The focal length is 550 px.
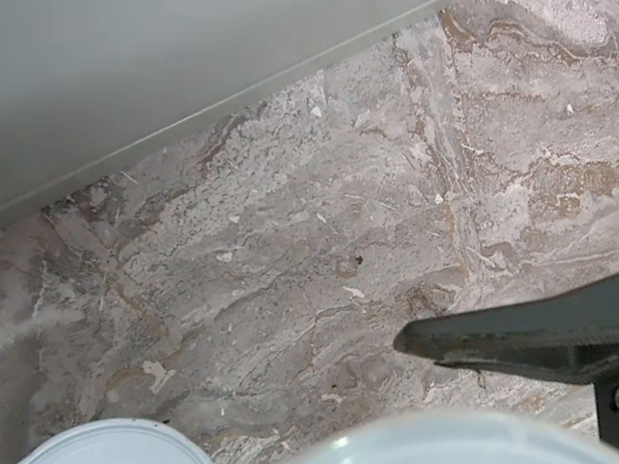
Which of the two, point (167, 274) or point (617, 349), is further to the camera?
point (167, 274)

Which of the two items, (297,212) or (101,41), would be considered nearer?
(101,41)

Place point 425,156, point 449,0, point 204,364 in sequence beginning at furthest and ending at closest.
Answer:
point 449,0 → point 425,156 → point 204,364

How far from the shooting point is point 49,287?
27.5cm

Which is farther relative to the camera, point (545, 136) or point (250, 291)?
point (545, 136)

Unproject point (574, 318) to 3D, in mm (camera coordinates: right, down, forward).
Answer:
(59, 18, 112)

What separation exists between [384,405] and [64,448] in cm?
15.2

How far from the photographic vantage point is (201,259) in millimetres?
294

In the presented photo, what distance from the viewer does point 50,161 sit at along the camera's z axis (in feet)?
0.805

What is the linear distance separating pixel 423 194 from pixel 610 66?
217 mm

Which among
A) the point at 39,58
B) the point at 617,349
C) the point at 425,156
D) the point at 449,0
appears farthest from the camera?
the point at 449,0

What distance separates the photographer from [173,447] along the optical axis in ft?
0.702

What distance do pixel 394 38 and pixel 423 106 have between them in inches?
1.71

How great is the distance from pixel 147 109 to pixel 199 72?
2.5cm

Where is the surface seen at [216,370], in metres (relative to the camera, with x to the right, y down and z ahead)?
(-0.041, 0.064, 0.282)

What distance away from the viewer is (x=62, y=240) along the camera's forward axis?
28.2cm

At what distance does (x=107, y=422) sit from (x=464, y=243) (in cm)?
21.3

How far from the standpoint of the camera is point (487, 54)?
37.6 centimetres

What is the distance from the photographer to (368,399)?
0.971 ft

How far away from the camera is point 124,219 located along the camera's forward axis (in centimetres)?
29.0

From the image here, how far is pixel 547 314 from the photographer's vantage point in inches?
4.50

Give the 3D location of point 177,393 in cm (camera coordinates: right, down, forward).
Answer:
(-5.7, 7.2, 27.6)

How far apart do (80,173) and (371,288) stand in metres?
0.144
